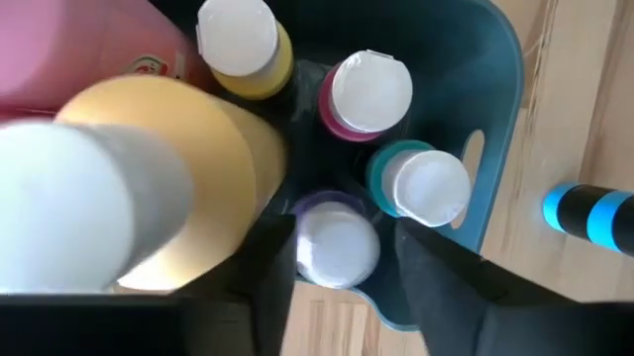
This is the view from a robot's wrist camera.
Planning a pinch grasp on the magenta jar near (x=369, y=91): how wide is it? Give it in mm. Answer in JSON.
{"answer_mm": 34}
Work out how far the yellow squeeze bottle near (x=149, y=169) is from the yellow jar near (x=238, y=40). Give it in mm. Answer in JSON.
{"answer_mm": 68}
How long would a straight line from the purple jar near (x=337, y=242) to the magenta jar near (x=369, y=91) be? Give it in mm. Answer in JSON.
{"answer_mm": 52}
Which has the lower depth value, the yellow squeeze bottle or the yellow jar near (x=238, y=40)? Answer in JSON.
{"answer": "yellow squeeze bottle"}
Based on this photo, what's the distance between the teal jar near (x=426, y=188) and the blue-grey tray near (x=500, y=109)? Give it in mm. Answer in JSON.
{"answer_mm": 56}
